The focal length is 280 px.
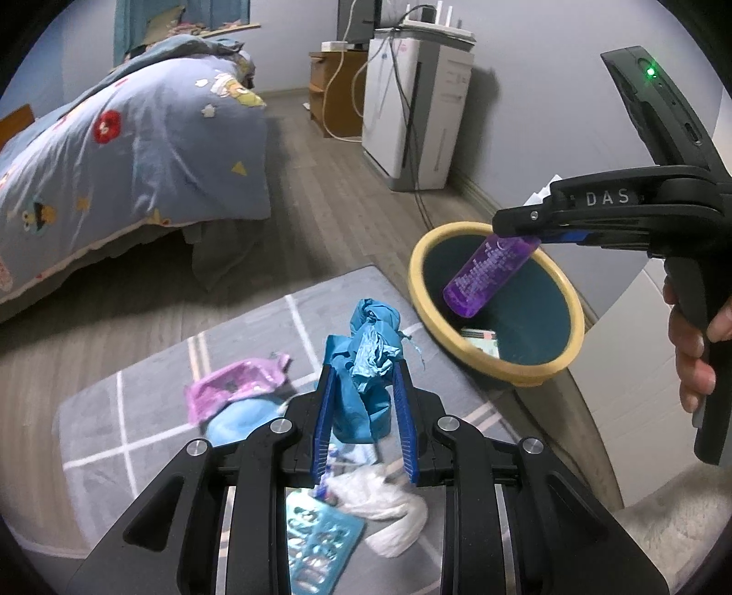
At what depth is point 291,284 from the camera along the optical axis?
66.2cm

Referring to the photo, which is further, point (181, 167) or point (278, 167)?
point (278, 167)

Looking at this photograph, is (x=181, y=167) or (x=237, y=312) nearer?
(x=181, y=167)

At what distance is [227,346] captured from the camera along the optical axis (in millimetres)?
290

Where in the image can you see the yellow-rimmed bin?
(494, 366)

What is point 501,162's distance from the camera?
78.0 centimetres

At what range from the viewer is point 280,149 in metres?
1.212

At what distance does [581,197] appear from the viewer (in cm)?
8.7

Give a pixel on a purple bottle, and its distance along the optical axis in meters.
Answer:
[490, 275], 0.187 meters

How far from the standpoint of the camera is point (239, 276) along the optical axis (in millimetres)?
666

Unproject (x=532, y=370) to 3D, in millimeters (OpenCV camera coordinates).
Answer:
(176, 73, 256)

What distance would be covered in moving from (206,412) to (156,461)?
9.2cm

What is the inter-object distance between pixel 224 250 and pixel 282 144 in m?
0.936

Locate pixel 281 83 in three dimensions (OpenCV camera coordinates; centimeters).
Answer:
(-88.1, -226.2, 216.6)

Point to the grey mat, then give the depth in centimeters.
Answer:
[151,412], 22.6 centimeters

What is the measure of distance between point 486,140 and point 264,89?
258.6cm

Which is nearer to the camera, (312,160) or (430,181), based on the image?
(430,181)

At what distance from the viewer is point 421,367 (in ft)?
0.950

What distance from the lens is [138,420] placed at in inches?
8.51

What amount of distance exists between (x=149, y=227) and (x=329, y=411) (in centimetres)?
66.2

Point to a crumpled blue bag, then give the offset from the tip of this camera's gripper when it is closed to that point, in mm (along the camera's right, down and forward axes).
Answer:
[366, 357], offset (0, -11, -8)
